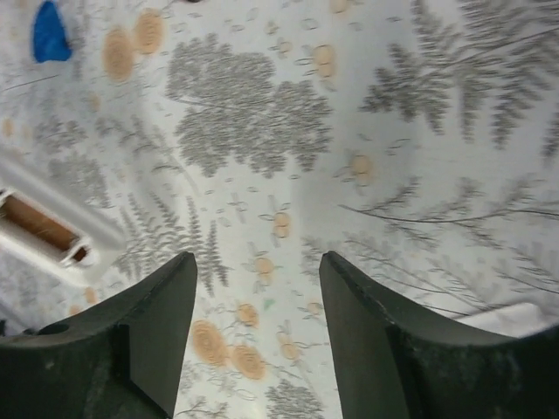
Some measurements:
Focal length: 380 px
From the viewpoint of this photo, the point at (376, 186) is 19.7 cm away.
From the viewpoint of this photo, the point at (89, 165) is 34.1 cm away.
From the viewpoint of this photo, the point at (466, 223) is 17.7 cm away.
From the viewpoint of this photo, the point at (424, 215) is 18.7 cm away.
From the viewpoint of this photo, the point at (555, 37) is 14.7 cm away.
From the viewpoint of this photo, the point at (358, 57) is 18.8 cm away.
